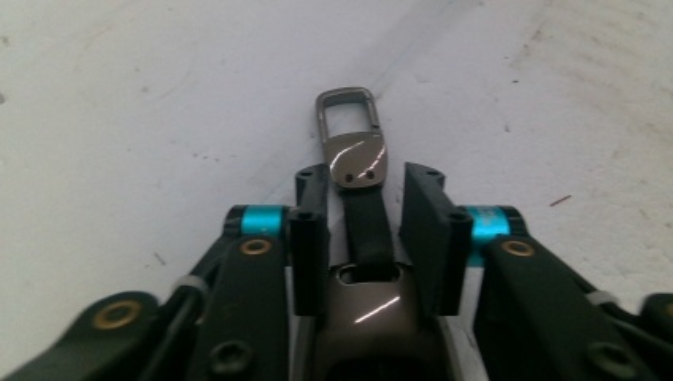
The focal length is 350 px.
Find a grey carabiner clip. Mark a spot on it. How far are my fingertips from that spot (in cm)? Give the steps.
Where the fingertips would meet: pixel (366, 213), depth ≈ 11.4 cm
Grey carabiner clip: pixel (354, 150), depth ≈ 10.3 cm
Ahead = object depth - fingertip depth = 10.3 - 11.4 = -1.1 cm
Right of the fingertips ≈ -0.4 cm
Down from the fingertips ≈ -2.0 cm
Distance = √(ahead² + right² + down²) = √((-1.1)² + (-0.4)² + (-2.0)²) = 2.3 cm
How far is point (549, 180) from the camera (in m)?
0.12
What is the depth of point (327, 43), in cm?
14.4
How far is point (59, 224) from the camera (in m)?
0.11
